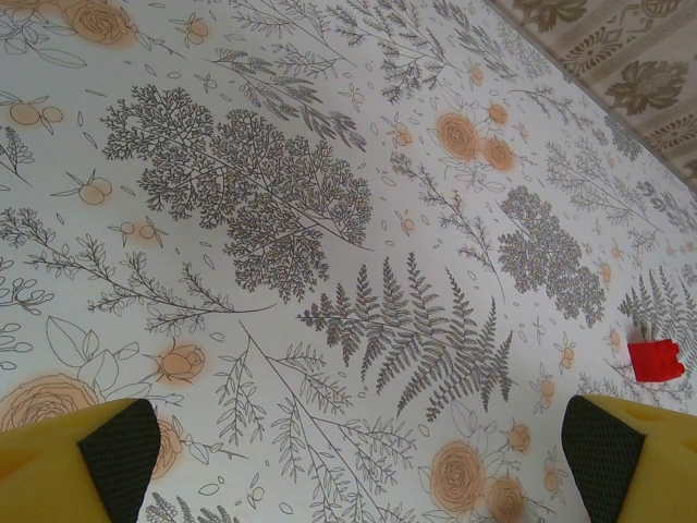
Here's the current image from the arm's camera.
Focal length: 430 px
Is the spot at 215,136 nearer the camera than the spot at 188,344 is? Answer yes or no.
=> no
what is distance of the spot at 413,342 to the camera
Round it.
=> It's about 26 centimetres away.
How far away from the viewer does the spot at 354,22 sit? Round it.
=> Close to 31 centimetres.
Tell me the distance between the camera and the spot at 515,449. Round it.
=> The camera is 28 centimetres from the spot at 515,449.
Give the depth of the spot at 535,488 relative to the camera. Round it.
=> Its depth is about 28 centimetres.
